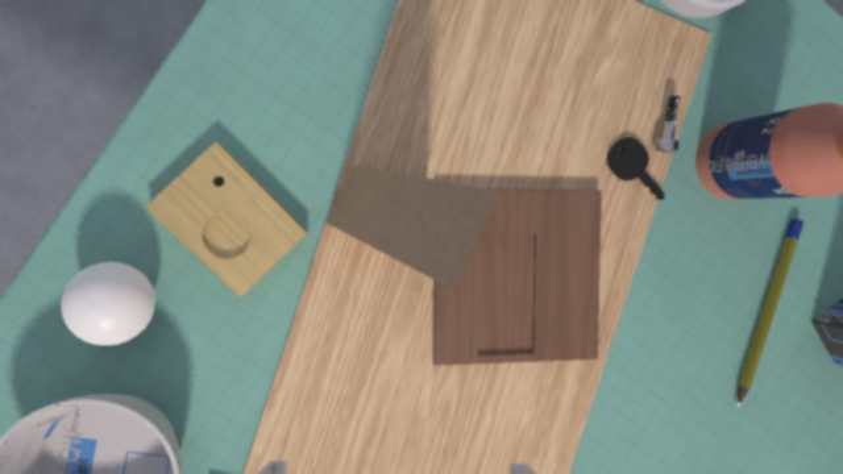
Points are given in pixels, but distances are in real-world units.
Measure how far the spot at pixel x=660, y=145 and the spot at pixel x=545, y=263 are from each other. 11.4 cm
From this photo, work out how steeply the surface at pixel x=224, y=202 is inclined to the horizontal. 0°
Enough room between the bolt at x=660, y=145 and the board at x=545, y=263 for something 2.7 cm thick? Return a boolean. true
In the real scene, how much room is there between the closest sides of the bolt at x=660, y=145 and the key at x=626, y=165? 0.5 cm
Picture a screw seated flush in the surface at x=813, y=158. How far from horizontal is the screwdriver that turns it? 32°
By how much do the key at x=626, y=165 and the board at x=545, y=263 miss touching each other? 1.7 cm
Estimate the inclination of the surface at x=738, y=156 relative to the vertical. 0°
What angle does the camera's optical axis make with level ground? 80°
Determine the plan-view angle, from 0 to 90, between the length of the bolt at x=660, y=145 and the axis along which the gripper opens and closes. 83°
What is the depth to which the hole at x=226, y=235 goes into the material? 0.4 cm
